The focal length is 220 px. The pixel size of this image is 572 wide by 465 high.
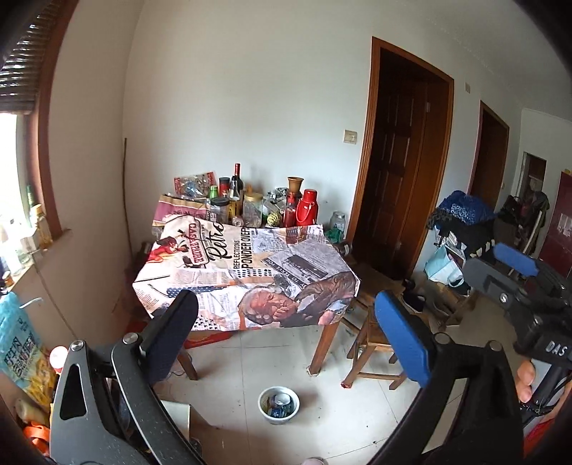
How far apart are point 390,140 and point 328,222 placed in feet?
4.06

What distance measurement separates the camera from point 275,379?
39.81 inches

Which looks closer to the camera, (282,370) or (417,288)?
(282,370)

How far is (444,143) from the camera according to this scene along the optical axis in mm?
1373

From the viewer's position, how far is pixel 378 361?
1.12m

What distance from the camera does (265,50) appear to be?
939 millimetres

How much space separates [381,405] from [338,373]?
0.34 metres

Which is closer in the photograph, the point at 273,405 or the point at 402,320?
the point at 402,320

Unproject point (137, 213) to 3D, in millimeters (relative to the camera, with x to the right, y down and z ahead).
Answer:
(-958, -107, 1179)

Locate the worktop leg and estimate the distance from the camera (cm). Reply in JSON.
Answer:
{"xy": [324, 345], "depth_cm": 90.7}

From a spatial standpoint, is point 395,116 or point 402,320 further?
point 395,116

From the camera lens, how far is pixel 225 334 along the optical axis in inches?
47.04

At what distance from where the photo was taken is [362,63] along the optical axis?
1.04 metres

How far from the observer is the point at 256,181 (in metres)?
1.28

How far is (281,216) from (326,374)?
93.8cm

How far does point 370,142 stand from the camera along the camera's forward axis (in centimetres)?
128.0

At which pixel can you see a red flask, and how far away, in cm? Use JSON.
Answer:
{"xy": [308, 211], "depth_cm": 102.6}

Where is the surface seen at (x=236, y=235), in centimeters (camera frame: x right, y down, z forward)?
(-22.1, 2.4, 96.1)

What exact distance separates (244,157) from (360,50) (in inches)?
41.34
